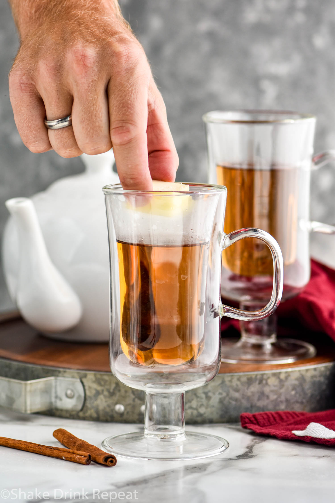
The glass mug at pixel <171, 308> and the pat of butter at pixel <166, 199> sit about 62 mm from each other.
From where the picture was taken, the glass mug at pixel <171, 308> is about 530 mm away.
The pat of butter at pixel <166, 199> has a depth from the camera of 517 mm.
